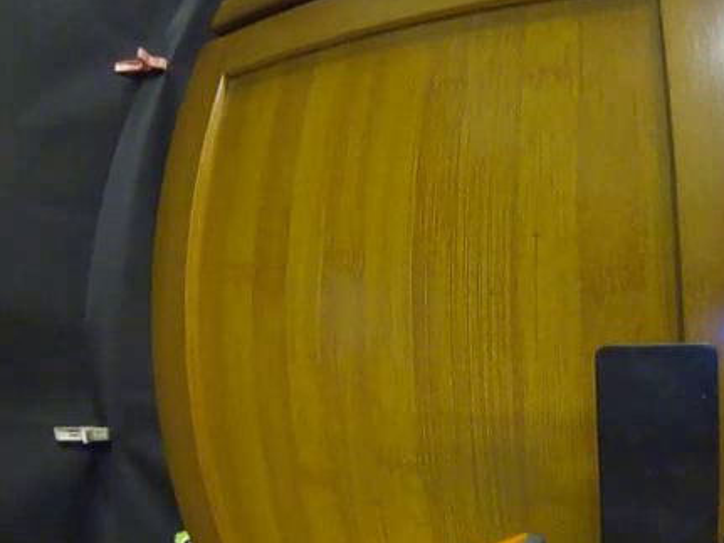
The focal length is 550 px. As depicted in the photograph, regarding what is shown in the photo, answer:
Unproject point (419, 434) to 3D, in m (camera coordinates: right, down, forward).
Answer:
(0.017, 0.064, 0.183)

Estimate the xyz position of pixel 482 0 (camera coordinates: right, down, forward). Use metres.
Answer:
(0.035, -0.120, 0.185)

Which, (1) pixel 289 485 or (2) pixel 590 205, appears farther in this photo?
(1) pixel 289 485

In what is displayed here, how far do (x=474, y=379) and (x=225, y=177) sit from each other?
15.8 centimetres

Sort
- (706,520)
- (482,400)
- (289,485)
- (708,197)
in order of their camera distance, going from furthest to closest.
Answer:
1. (289,485)
2. (482,400)
3. (708,197)
4. (706,520)

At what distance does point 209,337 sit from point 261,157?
9.2 centimetres

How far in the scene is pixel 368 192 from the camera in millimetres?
203

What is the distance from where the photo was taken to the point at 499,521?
0.163 metres

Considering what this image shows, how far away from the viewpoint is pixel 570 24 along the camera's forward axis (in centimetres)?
16.5

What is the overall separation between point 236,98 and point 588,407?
226 mm

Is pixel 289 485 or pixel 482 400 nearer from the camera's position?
pixel 482 400

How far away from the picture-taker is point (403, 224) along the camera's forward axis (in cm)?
19.2

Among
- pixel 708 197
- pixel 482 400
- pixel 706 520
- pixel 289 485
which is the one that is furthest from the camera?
pixel 289 485

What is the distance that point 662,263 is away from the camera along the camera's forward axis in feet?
0.461

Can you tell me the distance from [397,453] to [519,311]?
0.248ft

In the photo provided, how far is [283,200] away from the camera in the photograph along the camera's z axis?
22.7 centimetres

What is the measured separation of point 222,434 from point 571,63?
0.748 feet

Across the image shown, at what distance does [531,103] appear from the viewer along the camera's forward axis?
0.555 ft

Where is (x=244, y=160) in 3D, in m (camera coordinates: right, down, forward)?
(-0.059, -0.055, 0.244)

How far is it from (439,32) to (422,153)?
0.058 meters

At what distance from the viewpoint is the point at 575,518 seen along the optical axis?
0.487 feet

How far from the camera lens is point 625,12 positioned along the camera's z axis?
15.4cm

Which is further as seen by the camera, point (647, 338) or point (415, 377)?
point (415, 377)
